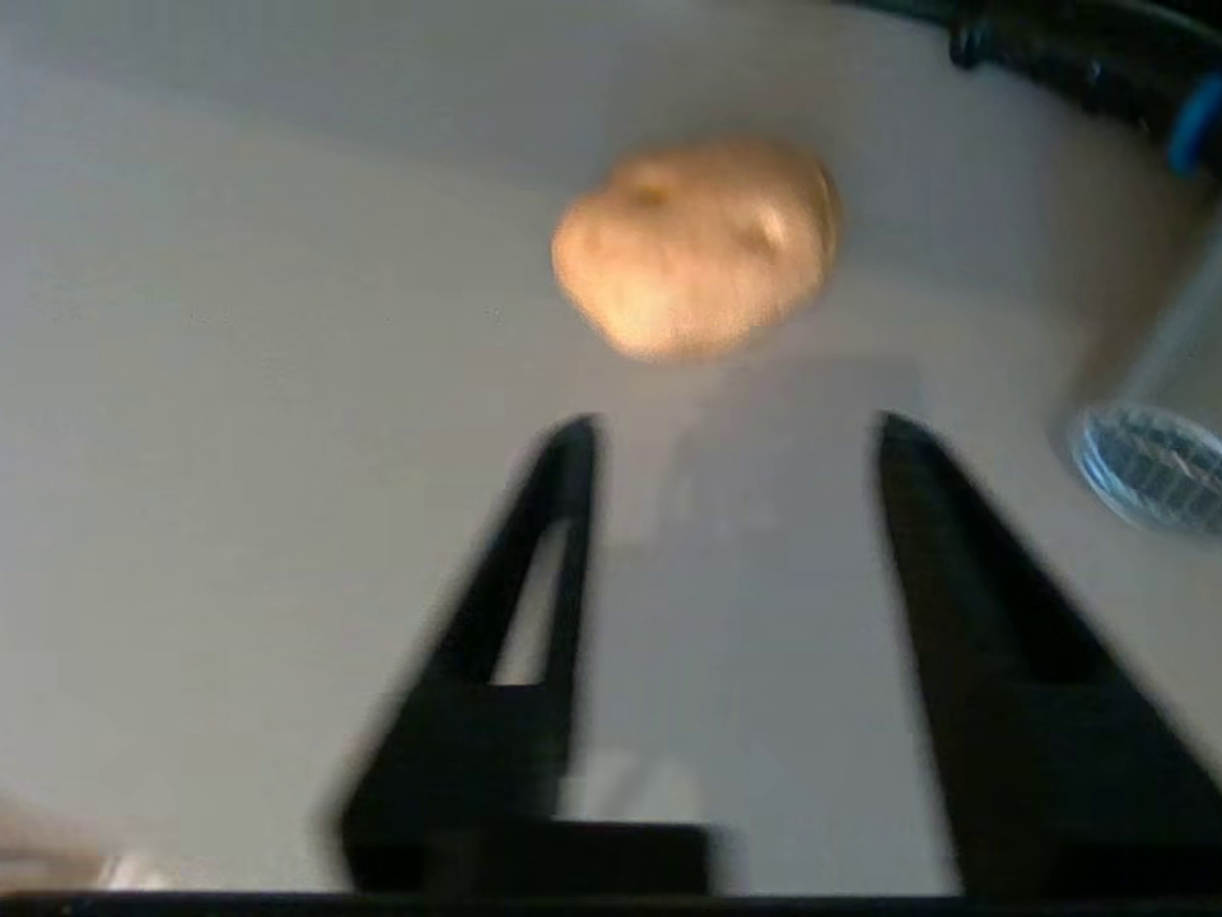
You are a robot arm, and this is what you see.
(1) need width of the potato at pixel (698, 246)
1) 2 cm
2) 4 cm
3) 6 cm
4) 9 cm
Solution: 4)
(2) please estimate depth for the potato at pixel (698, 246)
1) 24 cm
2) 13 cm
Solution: 1)
